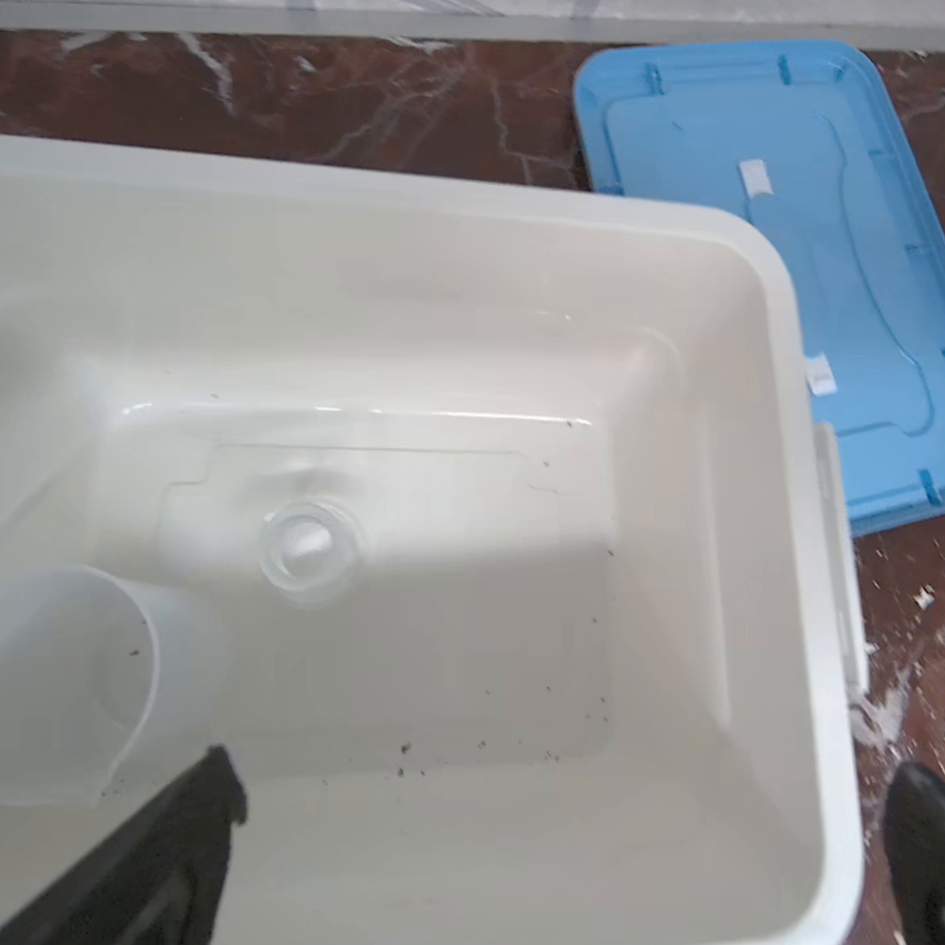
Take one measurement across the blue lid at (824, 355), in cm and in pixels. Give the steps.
Real size ≈ 34.3 cm
Edge pixels: (703, 43), (891, 527)
Apparent size = √((891 - 703)² + (527 - 43)²) = 519 px
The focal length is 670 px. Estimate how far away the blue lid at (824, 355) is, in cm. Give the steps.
Depth = focal length × real size / apparent size = 670 × 34.3 / 519 = 44.3 cm
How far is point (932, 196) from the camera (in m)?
0.509
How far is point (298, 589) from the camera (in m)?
0.350
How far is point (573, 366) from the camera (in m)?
0.355
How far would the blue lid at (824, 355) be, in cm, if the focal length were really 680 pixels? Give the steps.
Depth = focal length × real size / apparent size = 680 × 34.3 / 519 = 44.9 cm
